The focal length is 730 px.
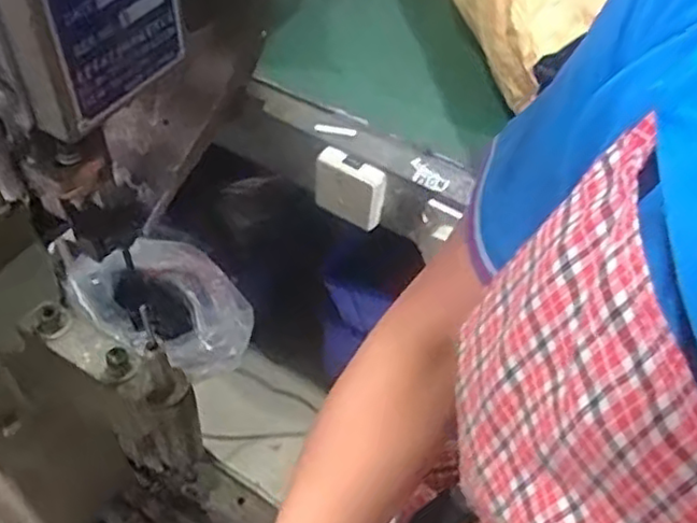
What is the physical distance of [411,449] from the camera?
0.417m

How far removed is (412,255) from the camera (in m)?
1.220

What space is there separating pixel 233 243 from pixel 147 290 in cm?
84.3

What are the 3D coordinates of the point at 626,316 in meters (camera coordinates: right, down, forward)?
(0.085, 0.017, 0.223)

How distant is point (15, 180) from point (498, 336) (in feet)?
0.774

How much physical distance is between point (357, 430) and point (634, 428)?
0.222m

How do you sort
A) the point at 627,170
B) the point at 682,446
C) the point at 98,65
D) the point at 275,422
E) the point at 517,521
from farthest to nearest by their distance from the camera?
the point at 275,422
the point at 98,65
the point at 517,521
the point at 627,170
the point at 682,446

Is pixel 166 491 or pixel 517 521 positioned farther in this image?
pixel 166 491

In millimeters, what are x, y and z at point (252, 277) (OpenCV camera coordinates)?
(-209, 34, 1580)

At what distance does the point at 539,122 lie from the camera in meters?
0.346

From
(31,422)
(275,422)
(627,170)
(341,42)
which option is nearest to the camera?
(627,170)

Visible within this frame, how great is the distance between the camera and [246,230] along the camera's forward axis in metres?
1.577

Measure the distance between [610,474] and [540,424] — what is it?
3.7 centimetres

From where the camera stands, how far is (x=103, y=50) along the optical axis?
1.020ft

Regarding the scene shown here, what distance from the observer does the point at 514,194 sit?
1.124ft

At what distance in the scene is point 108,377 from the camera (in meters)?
0.601

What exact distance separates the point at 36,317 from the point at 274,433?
918 millimetres

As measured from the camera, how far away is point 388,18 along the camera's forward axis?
1238mm

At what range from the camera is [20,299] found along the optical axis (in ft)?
2.244

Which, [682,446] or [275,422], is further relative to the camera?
[275,422]

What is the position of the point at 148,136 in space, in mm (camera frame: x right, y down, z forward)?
(-114, -72, 417)

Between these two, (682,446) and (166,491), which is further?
(166,491)

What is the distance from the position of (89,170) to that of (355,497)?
8.89 inches
